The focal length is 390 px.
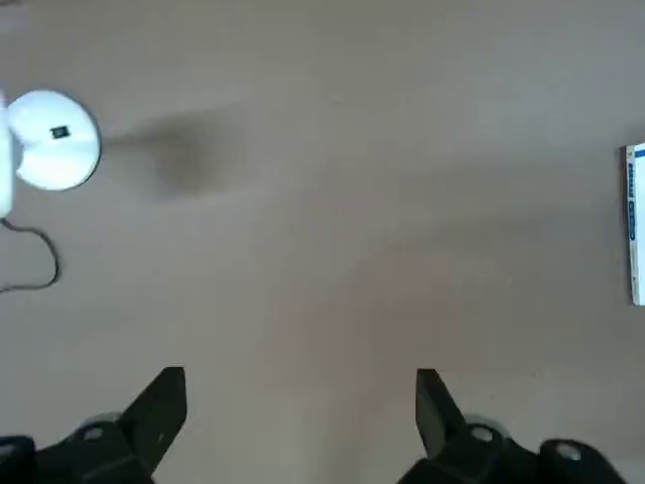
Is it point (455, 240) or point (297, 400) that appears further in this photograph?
point (297, 400)

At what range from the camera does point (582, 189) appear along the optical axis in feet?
1.848

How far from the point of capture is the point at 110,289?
24.29 inches

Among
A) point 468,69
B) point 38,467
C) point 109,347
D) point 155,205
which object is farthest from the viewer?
point 109,347

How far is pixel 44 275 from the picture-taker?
615 millimetres

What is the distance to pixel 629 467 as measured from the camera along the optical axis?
0.653 meters

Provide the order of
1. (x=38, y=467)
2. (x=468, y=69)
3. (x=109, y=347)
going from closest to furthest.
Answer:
(x=38, y=467)
(x=468, y=69)
(x=109, y=347)

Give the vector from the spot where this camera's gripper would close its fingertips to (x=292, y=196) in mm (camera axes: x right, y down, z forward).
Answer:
(-38, -127, 425)

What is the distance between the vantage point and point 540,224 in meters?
0.576

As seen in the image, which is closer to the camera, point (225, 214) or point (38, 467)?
point (38, 467)

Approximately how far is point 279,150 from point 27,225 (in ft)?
1.343

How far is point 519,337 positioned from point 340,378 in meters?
0.292

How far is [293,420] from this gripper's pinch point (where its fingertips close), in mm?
555

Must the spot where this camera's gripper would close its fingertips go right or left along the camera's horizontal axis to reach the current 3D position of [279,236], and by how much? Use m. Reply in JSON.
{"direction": "left", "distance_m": 0.059}

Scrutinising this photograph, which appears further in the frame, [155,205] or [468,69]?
[155,205]

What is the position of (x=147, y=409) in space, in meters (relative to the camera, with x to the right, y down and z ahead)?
(-0.050, 0.046, 0.111)

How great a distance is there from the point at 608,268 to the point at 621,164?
0.153 m

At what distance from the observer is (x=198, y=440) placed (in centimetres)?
66.6

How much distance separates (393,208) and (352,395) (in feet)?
1.029

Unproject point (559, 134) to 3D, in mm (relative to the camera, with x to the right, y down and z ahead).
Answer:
(335, -160, 552)

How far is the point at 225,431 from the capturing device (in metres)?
0.661

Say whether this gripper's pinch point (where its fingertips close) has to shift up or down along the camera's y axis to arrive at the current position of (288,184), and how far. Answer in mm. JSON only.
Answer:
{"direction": "up", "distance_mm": 144}

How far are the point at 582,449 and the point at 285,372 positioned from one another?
584 mm

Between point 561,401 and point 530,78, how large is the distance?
0.507 metres

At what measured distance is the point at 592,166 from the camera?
557 mm

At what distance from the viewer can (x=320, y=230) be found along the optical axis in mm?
590

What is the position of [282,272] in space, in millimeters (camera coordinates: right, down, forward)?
(-64, 39, 604)
